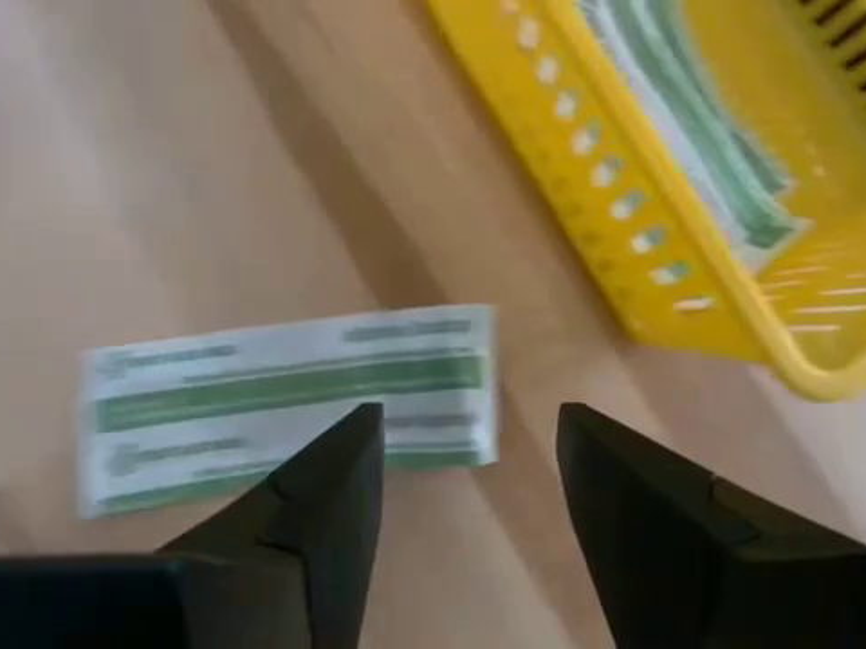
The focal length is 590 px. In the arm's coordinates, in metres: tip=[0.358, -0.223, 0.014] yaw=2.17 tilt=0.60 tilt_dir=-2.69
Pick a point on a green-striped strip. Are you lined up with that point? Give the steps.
Green-striped strip: at (432, 375)
Going straight down, the gripper lands at: (462, 431)
Offset right in the image ≈ -0.007 m
Offset up in the image ≈ 0.012 m
Image right, in the arm's axes = (cos(yaw), sin(yaw)) = (cos(2.17), sin(2.17)) = (-0.564, 0.826)
Image up, in the arm's axes = (-sin(yaw), cos(yaw)) = (-0.826, -0.564)
Move = offset right × image right + offset up × image up = -0.007 × (-0.564, 0.826) + 0.012 × (-0.826, -0.564) = (-0.006, -0.013) m
Goal = tip + move = (0.358, -0.223) + (-0.006, -0.013) = (0.352, -0.236) m
Distance to move = √((-0.006)² + (-0.013)²) = 0.014 m
Lined up (within 0.02 m)? 0.014 < 0.02, so yes
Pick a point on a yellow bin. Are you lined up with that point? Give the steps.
Yellow bin: at (852, 78)
Going straight down, the gripper lands at: (462, 431)
Offset right in the image ≈ 0.100 m
Offset up in the image ≈ 0.089 m
Image right, in the arm's axes = (cos(yaw), sin(yaw)) = (cos(2.17), sin(2.17)) = (-0.564, 0.826)
Image up, in the arm's axes = (-sin(yaw), cos(yaw)) = (-0.826, -0.564)
Move = offset right × image right + offset up × image up = 0.100 × (-0.564, 0.826) + 0.089 × (-0.826, -0.564) = (-0.130, 0.032) m
Goal = tip + move = (0.358, -0.223) + (-0.130, 0.032) = (0.228, -0.191) m
Distance to move = √((-0.130)² + 0.032²) = 0.134 m
Lined up (within 0.02 m)? 0.134 ≥ 0.02, so no
